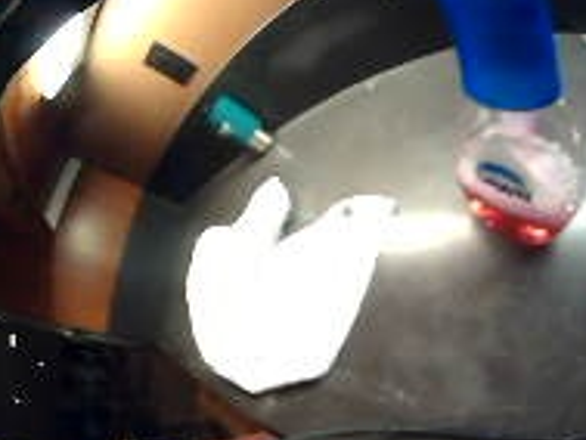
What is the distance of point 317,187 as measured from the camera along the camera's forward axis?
0.40 m

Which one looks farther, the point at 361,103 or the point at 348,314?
the point at 361,103

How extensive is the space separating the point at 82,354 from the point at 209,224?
0.88 m

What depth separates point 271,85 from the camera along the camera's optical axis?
0.49 meters

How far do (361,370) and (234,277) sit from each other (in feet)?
0.92

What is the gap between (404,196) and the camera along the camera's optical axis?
272 millimetres

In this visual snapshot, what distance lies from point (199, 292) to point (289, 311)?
251 millimetres

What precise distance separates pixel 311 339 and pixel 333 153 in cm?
30.6

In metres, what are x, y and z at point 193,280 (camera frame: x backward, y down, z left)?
(-0.493, 0.131, 0.225)

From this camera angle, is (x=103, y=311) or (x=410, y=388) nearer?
(x=410, y=388)

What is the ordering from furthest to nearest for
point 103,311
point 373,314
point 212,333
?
point 103,311
point 212,333
point 373,314

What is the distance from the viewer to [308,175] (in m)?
0.44

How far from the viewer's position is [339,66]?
1.408 ft

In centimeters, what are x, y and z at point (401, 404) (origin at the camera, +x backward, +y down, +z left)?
(-16.9, 17.4, -10.9)

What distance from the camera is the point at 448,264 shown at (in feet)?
0.66

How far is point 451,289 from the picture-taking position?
0.19 metres

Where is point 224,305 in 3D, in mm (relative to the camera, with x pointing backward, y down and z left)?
(-415, 159, 130)

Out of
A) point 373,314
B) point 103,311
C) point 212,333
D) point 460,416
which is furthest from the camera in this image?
point 103,311

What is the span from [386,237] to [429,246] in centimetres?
5.5

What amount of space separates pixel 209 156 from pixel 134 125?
259mm

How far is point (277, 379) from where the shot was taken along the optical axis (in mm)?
270

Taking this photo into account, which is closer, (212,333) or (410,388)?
(410,388)

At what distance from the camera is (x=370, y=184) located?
320mm
